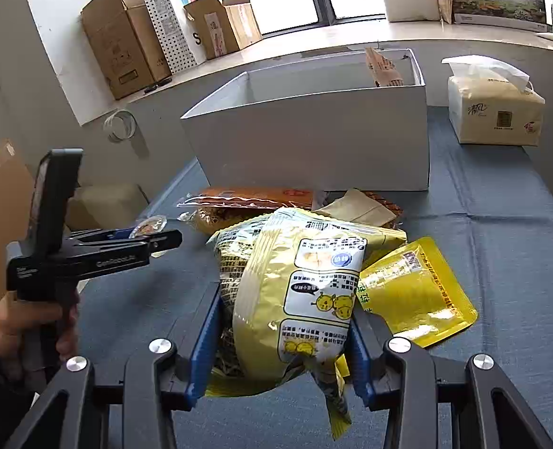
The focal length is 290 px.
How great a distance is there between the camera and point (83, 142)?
823 mm

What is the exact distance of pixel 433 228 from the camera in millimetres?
249

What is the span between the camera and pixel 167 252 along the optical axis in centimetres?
33.9

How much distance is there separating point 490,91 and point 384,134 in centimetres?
18.9

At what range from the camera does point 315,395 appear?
173 mm

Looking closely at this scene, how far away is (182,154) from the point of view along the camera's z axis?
71.8cm

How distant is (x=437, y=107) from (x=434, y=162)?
19.2 cm

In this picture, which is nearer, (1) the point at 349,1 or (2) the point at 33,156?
(1) the point at 349,1

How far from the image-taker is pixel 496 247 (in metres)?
0.208

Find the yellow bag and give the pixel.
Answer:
(297, 291)

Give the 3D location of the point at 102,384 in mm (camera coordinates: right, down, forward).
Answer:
(-48, 45, 62)

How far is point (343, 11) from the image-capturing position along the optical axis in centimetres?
80.4

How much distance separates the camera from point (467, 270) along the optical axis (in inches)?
8.05

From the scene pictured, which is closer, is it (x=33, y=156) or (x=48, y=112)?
(x=48, y=112)

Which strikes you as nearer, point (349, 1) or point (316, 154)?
point (316, 154)

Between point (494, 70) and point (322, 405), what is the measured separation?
41.0cm

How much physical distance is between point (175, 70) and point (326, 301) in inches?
37.85

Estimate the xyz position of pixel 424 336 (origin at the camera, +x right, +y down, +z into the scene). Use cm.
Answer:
(10.4, 8.0, 17.7)
